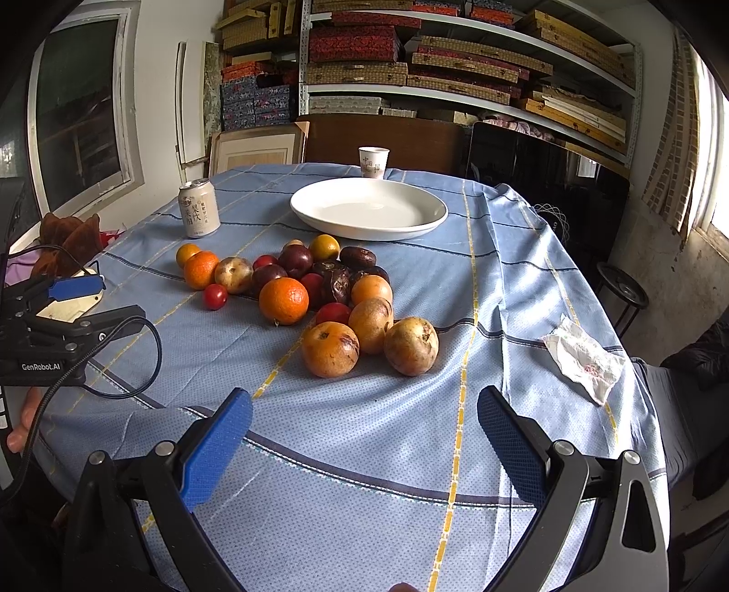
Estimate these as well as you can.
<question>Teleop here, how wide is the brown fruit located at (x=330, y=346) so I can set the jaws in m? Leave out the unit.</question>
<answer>0.042</answer>
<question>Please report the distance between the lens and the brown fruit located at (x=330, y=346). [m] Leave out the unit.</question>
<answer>0.196</answer>
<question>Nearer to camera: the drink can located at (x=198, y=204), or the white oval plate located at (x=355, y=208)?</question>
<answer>drink can</answer>
